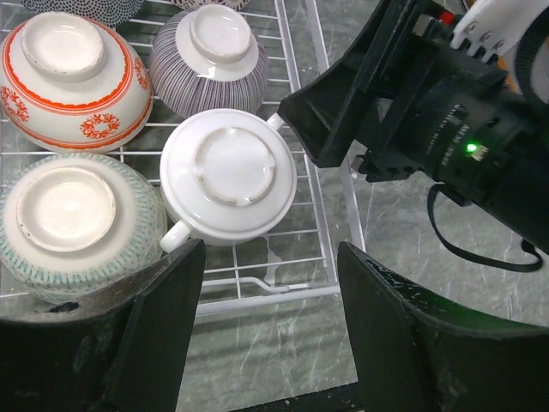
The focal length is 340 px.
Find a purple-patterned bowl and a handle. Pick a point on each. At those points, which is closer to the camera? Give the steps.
Purple-patterned bowl: pixel (208, 63), depth ≈ 26.8 cm
Handle: pixel (176, 236), depth ≈ 24.2 cm
Depths: 24.2 < 26.8
Closer to the camera: handle
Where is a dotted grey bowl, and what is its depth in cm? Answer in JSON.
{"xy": [111, 13], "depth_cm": 29.3}
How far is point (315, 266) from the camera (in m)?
0.358
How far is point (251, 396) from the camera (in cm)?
30.7
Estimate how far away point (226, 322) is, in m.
0.315
